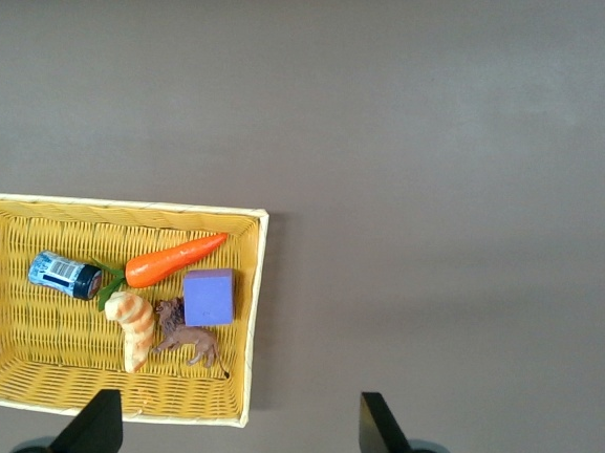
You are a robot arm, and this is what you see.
Are the gripper fingertips closer than 9 inches to the purple cube? True or false?
False.
Based on this wrist cam shot, is the orange carrot @ <147, 270> left of where the TCP is now? True or false?
True.
What's the approach distance from the fingertips to the orange carrot @ <147, 270>? Give it in inches.
About 14.5 inches.
